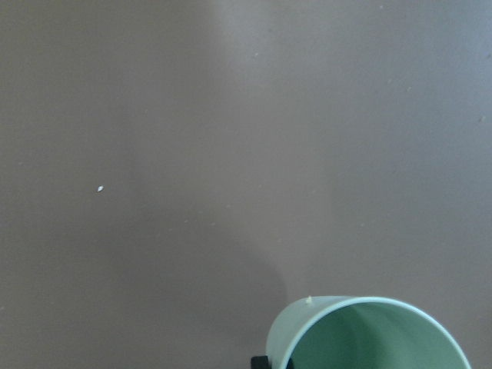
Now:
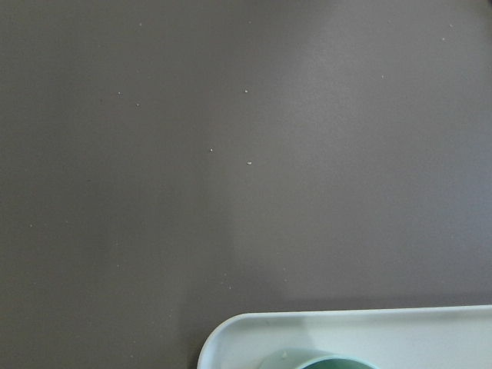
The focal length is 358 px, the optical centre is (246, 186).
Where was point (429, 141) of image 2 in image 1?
out of view
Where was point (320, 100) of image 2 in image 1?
out of view
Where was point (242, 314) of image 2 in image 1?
out of view
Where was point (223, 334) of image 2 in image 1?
out of view
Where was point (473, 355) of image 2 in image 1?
out of view
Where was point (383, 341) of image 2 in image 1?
out of view
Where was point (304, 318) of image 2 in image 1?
out of view
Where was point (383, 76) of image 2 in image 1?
out of view
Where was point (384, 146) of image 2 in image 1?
out of view
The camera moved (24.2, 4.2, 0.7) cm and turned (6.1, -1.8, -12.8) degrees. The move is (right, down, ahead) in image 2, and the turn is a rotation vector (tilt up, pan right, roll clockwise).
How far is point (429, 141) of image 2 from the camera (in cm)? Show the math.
In image 1: out of view, so can't triangulate
Depth ≈ 30.8 cm
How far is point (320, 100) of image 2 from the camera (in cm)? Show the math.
In image 1: out of view, so can't triangulate
Depth ≈ 30.3 cm
